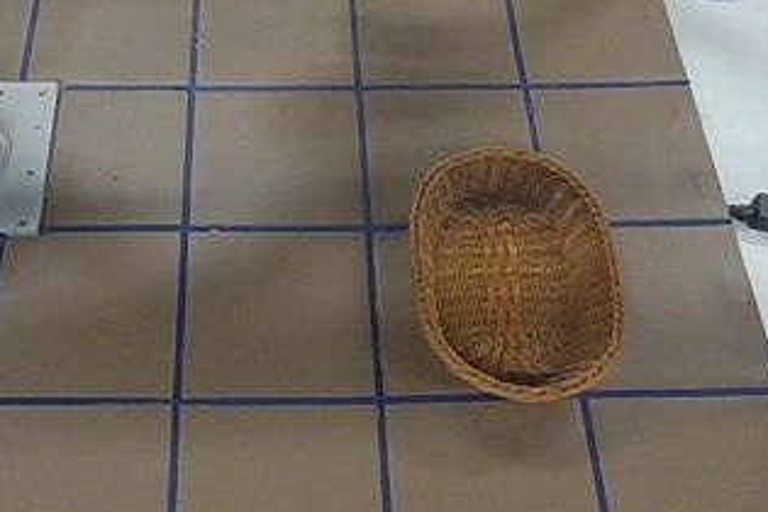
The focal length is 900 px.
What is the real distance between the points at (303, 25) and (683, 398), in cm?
74.3
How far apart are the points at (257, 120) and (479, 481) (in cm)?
57.7
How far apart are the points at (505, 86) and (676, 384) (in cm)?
48.6
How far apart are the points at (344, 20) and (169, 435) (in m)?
0.694
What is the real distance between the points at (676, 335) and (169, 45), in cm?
80.7
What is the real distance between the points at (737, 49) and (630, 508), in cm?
83.0
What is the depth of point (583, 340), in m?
1.057
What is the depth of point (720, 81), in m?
1.398
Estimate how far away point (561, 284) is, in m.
1.118
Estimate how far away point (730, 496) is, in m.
1.000
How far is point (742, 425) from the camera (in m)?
1.040
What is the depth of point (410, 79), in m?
1.307
